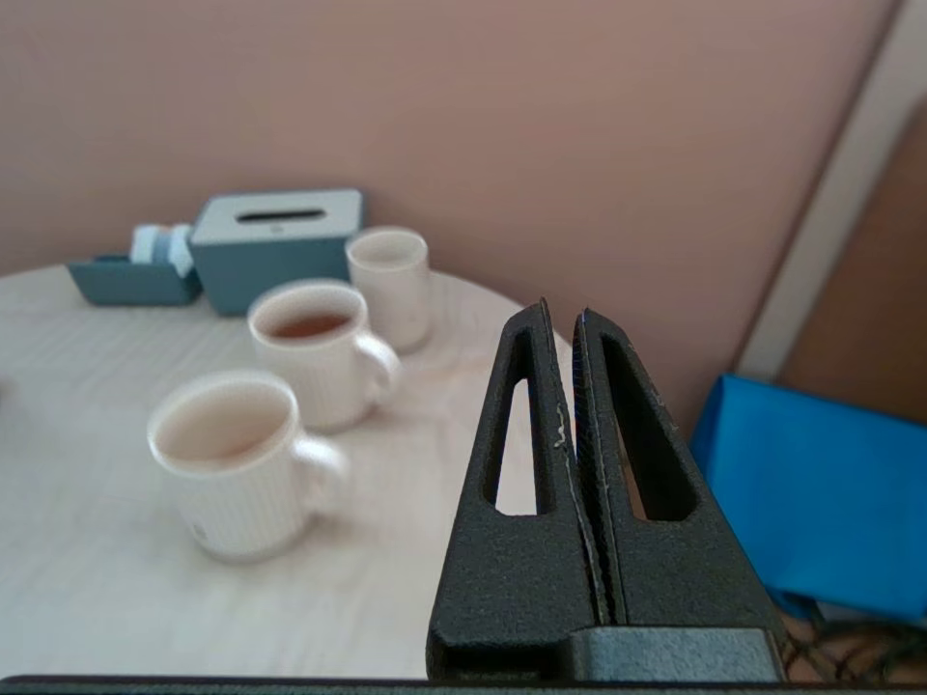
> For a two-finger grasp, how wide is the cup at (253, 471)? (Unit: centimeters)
Somewhere near 9.7 cm.
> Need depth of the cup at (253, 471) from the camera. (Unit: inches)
That's 15.3 in.
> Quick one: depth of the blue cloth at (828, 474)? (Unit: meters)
0.748 m, roughly.
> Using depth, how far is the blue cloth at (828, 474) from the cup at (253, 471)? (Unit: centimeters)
I'd say 65.7 cm.
